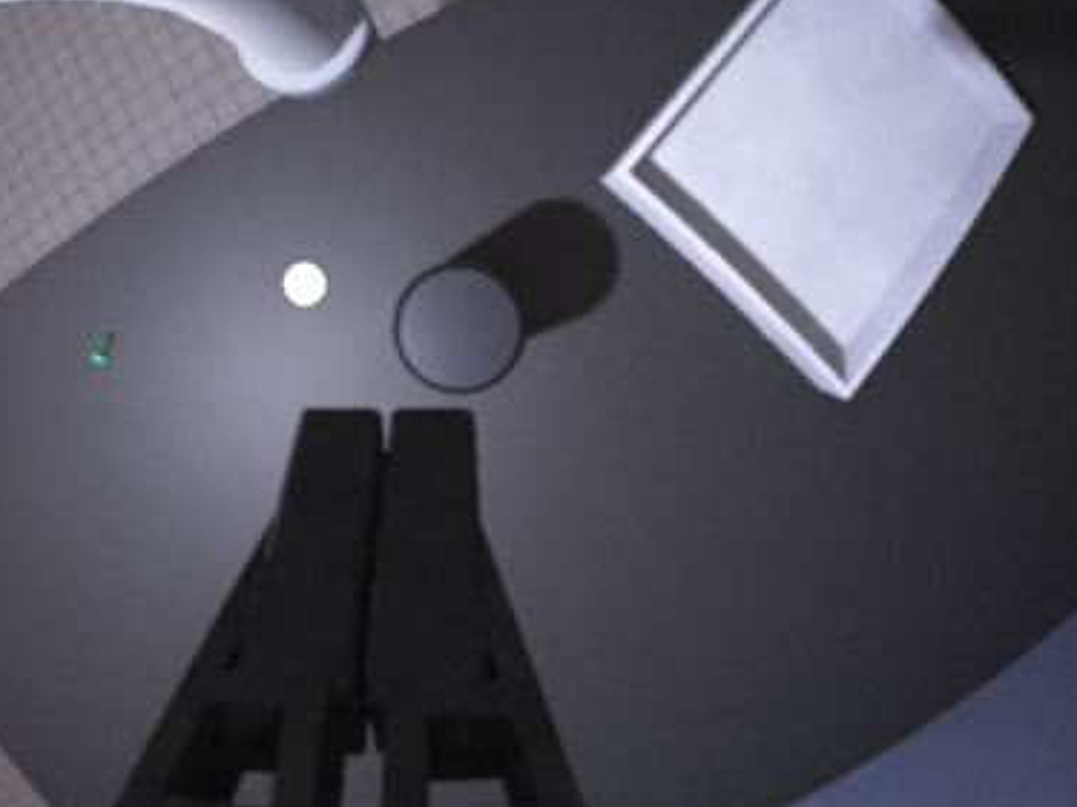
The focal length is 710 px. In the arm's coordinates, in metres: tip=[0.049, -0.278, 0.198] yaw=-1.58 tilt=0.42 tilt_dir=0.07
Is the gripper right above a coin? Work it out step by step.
Coin: pixel (305, 282)
Going straight down, the gripper lands at: (449, 309)
Offset right in the image ≈ -0.099 m
Offset up in the image ≈ 0.010 m
Image right, in the arm's axes = (cos(yaw), sin(yaw)) = (cos(-1.58), sin(-1.58)) = (-0.009, -1.000)
Image up, in the arm's axes = (-sin(yaw), cos(yaw)) = (1.000, -0.009)
Move = offset right * image right + offset up * image up = -0.099 * (-0.009, -1.000) + 0.010 * (1.000, -0.009) = (0.011, 0.099) m
Target = tip + move = (0.049, -0.278) + (0.011, 0.099) = (0.060, -0.179) m
Length of the move = sqrt(0.011^2 + 0.099^2) = 0.100 m
Lined up (within 0.02 m)? 0.100 >= 0.02, so no
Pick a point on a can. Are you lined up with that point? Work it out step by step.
Can: pixel (460, 328)
Going straight down, the gripper lands at: (449, 309)
Offset right in the image ≈ 0.006 m
Offset up in the image ≈ -0.009 m
Image right, in the arm's axes = (cos(yaw), sin(yaw)) = (cos(-1.58), sin(-1.58)) = (-0.009, -1.000)
Image up, in the arm's axes = (-sin(yaw), cos(yaw)) = (1.000, -0.009)
Move = offset right * image right + offset up * image up = 0.006 * (-0.009, -1.000) + (-0.009) * (1.000, -0.009) = (-0.009, -0.006) m
Target = tip + move = (0.049, -0.278) + (-0.009, -0.006) = (0.040, -0.284) m
Length of the move = sqrt((-0.009)^2 + (-0.006)^2) = 0.011 m
Lined up (within 0.02 m)? 0.011 < 0.02, so yes
